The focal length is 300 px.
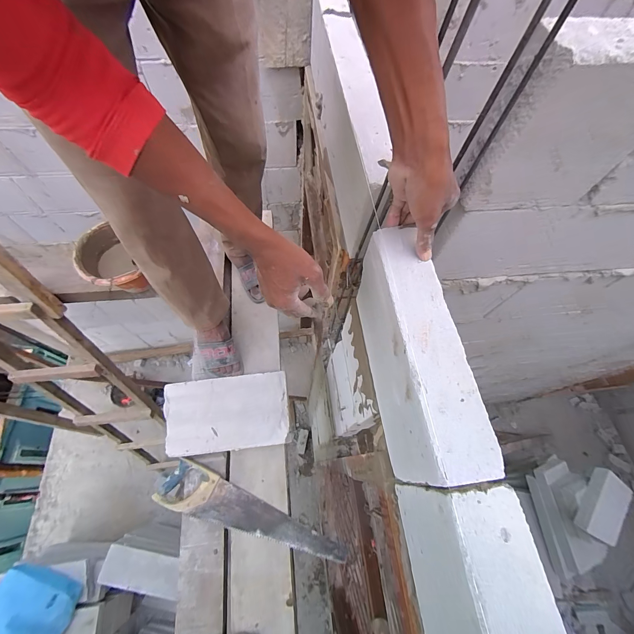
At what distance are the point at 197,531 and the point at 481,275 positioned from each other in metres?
0.956

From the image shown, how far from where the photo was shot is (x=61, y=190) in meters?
1.424

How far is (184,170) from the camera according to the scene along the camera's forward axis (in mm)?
336

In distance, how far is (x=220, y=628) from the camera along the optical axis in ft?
2.455

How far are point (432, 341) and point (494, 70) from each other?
47.72 inches

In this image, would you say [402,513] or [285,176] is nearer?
[402,513]

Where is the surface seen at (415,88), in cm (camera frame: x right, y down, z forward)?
(9.9, -23.0, 30.4)

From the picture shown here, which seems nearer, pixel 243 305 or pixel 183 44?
pixel 183 44

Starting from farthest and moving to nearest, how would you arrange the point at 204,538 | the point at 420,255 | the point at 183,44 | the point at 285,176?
the point at 285,176 → the point at 204,538 → the point at 183,44 → the point at 420,255

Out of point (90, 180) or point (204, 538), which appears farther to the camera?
point (204, 538)

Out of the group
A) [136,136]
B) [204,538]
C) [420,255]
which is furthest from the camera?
[204,538]

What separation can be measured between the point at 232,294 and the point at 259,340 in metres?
0.201

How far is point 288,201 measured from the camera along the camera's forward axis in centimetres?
152.1

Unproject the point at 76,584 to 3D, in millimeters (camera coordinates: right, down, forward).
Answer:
(-1436, 1598, 1805)

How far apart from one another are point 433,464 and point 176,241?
1.957 feet

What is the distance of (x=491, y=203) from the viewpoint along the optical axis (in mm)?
454

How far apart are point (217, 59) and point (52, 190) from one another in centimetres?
141.4

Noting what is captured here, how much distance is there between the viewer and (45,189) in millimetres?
1391

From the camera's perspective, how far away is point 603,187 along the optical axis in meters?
0.449

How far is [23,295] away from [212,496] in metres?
0.924

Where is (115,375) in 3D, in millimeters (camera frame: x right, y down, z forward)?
(-995, 287, 1491)

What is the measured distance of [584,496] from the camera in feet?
6.322

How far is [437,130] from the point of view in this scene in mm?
315
